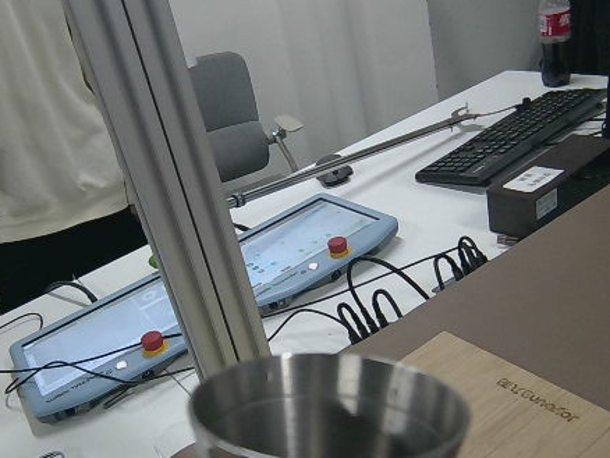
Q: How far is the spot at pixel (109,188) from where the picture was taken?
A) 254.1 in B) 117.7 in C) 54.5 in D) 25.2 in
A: C
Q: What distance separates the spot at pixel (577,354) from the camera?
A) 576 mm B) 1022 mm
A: A
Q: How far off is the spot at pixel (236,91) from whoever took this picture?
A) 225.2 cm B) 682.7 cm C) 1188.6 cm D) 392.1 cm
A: A
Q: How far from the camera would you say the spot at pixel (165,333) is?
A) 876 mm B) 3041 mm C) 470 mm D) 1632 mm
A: A
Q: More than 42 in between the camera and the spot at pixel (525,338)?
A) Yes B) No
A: B
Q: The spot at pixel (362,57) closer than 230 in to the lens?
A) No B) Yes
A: B
